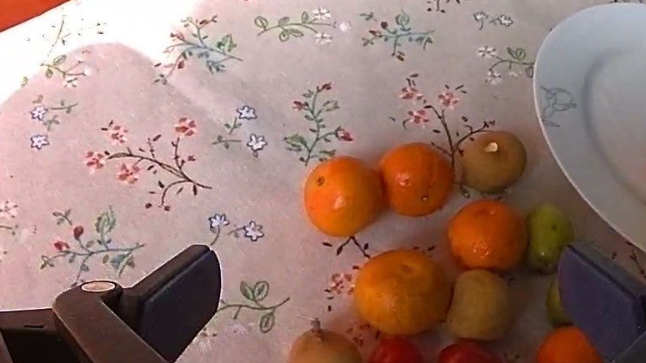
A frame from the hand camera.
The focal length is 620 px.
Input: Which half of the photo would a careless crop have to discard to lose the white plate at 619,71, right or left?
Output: right
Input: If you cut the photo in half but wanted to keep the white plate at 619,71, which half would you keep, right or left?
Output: right
